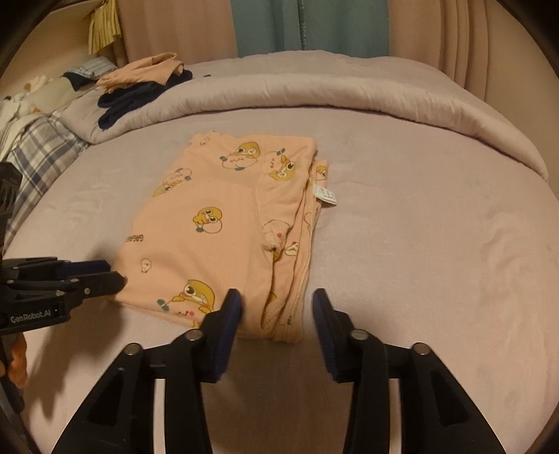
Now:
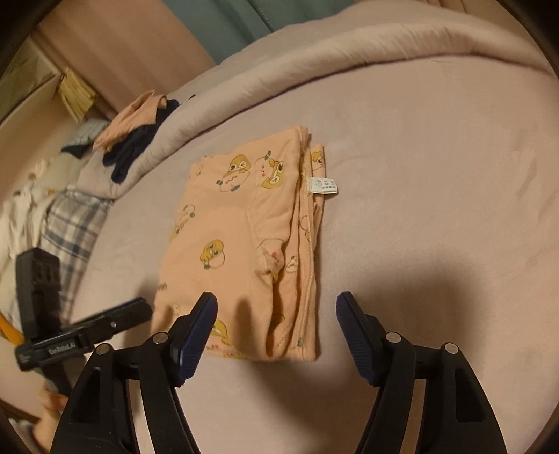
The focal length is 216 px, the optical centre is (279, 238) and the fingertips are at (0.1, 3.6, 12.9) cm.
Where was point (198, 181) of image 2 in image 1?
[199, 150]
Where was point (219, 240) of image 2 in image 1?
[217, 208]
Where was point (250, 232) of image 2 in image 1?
[257, 209]
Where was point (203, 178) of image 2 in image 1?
[206, 150]
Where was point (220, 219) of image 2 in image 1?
[222, 191]
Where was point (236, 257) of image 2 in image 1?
[235, 229]
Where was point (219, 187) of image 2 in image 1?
[222, 163]
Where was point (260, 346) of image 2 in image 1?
[254, 318]
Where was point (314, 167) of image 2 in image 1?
[318, 177]
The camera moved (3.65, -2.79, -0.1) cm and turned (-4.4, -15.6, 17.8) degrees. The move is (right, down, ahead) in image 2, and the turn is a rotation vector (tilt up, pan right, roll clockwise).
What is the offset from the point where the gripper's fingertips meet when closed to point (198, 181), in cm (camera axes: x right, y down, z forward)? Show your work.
In image 1: (199, 150)
Lens distortion: too large to triangulate
Depth ≈ 23.1 cm
Right of the camera ≈ -9.4 cm
Down from the camera ≈ -6.6 cm
From the fingertips = (right, down, depth) - fingertips = (-9.4, -6.6, 23.1) - (0.1, 3.6, 12.9) = (-9.5, -10.2, 10.2) cm
Would the fingertips close on that exact spot? no
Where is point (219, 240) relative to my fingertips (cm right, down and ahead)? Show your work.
In image 1: (217, 208)
Lens distortion: small
With the camera's turn undone = (217, 208) rotated by (4.4, 15.6, -17.8) degrees = (268, 204)
Parallax in x = 268 - 219 = 49 px
Pixels from centre = 268 - 279 = -11 px
Depth = (focal length × move right - pixels from centre × move ahead) / parallax = (216 × 3.65 - (-11) × (-0.1)) / 49 = (788.4 - 1.1) / 49 = 787.3 / 49 = 16.1 cm
Right of the camera = (x - centre x) × depth / focal length = (219 - 279) × 16.1 / 216 = -4.5 cm
Down from the camera = (y - centre y) × depth / focal length = (240 - 238) × 16.1 / 216 = 0.1 cm
From the fingertips = (right, down, depth) - fingertips = (-4.5, 0.1, 16.1) - (0.1, 3.6, 12.9) = (-4.6, -3.5, 3.2) cm
Would the fingertips close on that exact spot? no
